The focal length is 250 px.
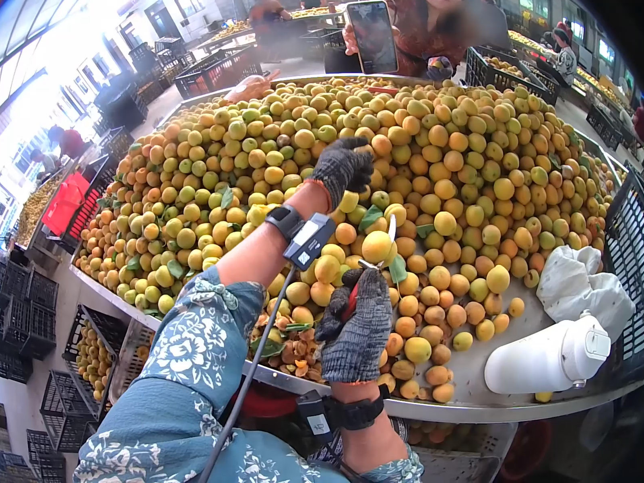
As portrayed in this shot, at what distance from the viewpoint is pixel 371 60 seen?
39.4 cm

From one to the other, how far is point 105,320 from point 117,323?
81mm

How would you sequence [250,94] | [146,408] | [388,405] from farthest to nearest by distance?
[250,94]
[388,405]
[146,408]

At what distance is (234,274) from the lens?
279mm

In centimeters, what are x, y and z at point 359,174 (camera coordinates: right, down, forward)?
(6.4, -11.2, 40.0)

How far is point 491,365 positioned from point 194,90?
184.6 cm

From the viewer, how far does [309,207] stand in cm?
33.0

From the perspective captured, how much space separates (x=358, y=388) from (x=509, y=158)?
0.564 m

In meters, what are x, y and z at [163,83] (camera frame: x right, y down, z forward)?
(-2.387, -2.558, 2.692)

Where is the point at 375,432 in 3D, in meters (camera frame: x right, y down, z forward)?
(0.067, 0.212, 0.214)

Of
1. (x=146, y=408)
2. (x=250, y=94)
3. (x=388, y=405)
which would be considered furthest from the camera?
(x=250, y=94)

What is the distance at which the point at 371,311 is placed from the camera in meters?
0.246

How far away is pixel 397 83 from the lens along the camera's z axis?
2.665ft

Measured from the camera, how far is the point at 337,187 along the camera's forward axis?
1.121ft

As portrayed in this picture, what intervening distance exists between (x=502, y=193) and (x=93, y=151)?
286.2 centimetres

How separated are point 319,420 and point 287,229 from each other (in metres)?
0.239

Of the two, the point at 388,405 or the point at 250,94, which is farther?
the point at 250,94

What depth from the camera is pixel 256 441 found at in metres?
0.235

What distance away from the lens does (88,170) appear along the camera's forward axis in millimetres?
870

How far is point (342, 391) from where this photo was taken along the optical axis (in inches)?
9.24

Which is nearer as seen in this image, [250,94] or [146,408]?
[146,408]

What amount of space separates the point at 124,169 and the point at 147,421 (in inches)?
31.00
